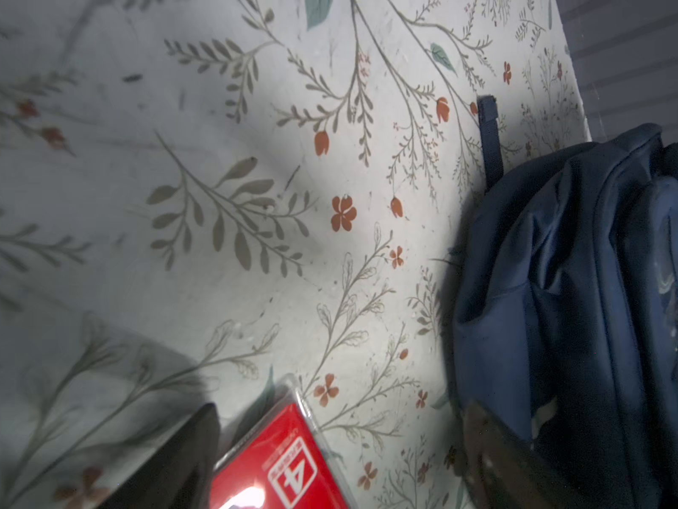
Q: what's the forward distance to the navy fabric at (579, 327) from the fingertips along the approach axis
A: 2.4 inches.
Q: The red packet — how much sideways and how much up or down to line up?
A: Left 1.0 inches and down 1.4 inches.
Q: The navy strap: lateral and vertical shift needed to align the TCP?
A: Right 4.5 inches and up 3.2 inches.
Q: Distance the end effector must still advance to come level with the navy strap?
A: 6.9 inches.
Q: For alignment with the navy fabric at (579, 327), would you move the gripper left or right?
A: Right.
